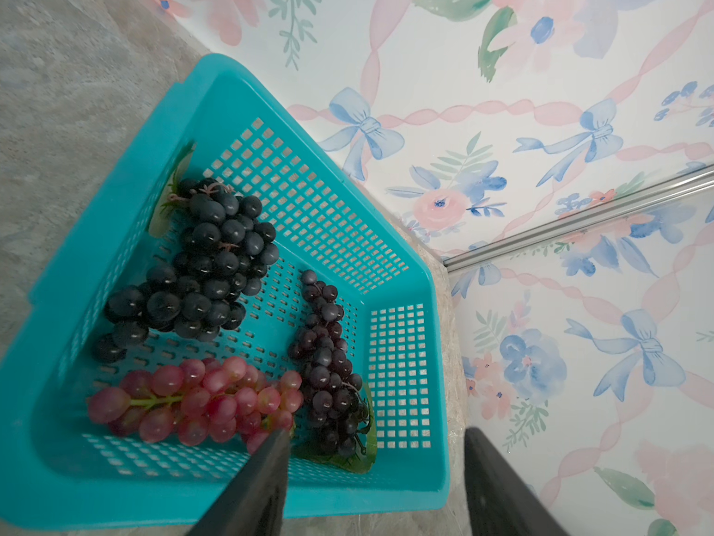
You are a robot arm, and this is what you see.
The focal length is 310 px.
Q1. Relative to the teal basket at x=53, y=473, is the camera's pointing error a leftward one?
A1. no

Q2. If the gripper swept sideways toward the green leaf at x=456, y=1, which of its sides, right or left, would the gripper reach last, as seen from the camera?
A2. right

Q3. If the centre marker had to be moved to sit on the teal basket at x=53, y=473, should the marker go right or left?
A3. left

